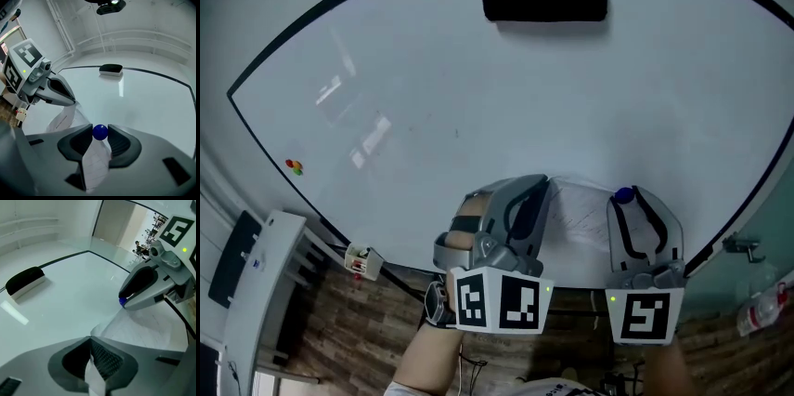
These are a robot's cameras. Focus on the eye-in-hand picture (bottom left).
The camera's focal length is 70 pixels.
Please compute the straight-line distance between pixel (85,303) and pixel (104,260). (in m) Round it.
Approx. 0.34 meters

how far away is the paper seen at (147,330) from the camera in this shot
(in m) Round it.
Approx. 0.20 meters

Of the two, pixel (30,331) and pixel (139,335), which one is farther back?
Pixel (139,335)

